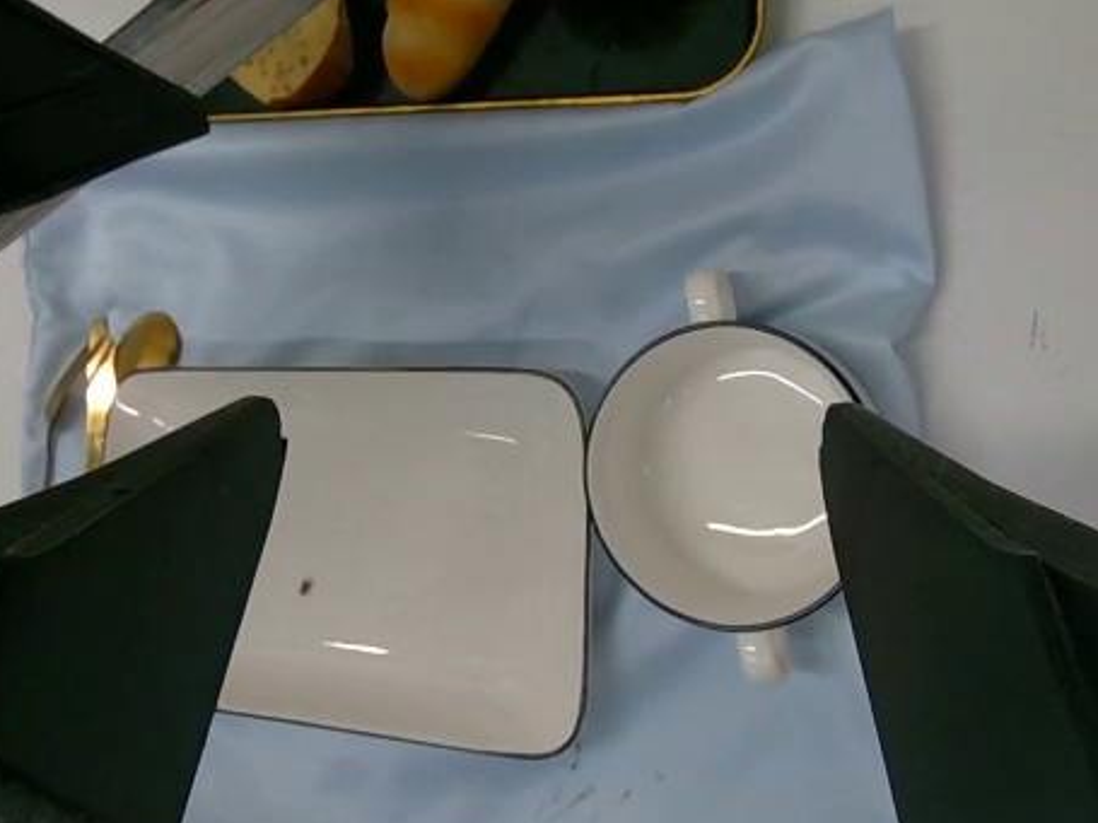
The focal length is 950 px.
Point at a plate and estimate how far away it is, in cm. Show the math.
Pixel: (421, 594)
Edge pixels: (348, 372), (348, 730)
Span in pixels = 730 - 372 = 358 px
True span: about 15.2 cm
Depth = focal length * true span / span in pixels = 950 * 15.2 / 358 = 40.3 cm
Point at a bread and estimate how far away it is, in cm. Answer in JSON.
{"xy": [302, 71], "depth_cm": 43.9}
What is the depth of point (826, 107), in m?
0.357
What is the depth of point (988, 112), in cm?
35.9
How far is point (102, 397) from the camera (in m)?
0.491
